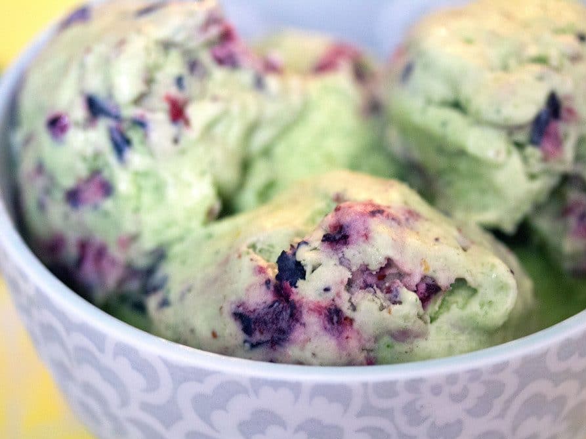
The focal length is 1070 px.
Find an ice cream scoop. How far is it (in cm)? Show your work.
Pixel: (343, 279)
Edge pixels: (161, 281), (529, 279)
Span in pixels = √((529 − 161)² + (281 − 279)²) = 368 px
True span ≈ 5.8 cm
Distance = focal length × true span / span in pixels = 1070 × 5.8 / 368 = 16.9 cm
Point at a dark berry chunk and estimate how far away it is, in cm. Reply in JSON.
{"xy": [268, 323], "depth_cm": 16.3}
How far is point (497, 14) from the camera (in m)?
0.21
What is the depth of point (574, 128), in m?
0.20
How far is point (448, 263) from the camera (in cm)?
16.9
